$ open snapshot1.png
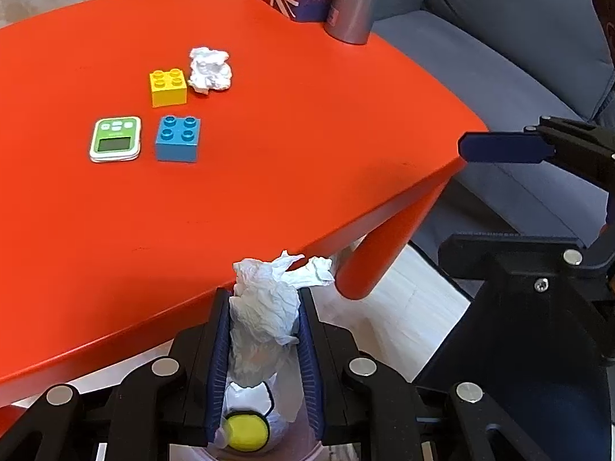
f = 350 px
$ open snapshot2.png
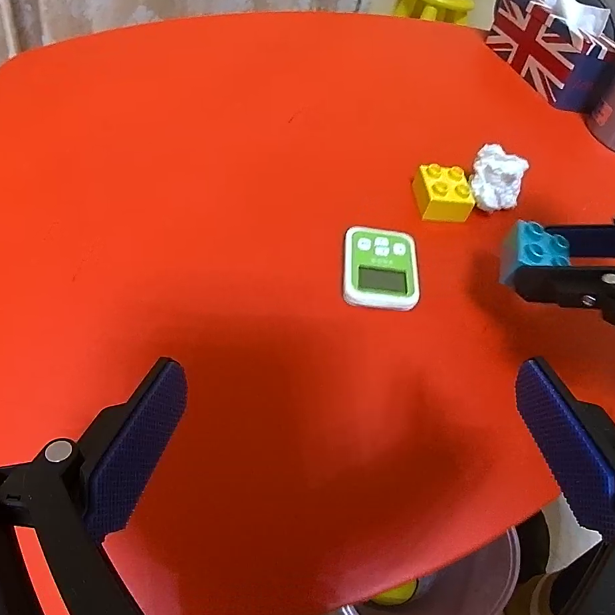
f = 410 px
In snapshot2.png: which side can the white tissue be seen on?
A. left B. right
B
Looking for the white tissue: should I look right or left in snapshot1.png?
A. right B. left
B
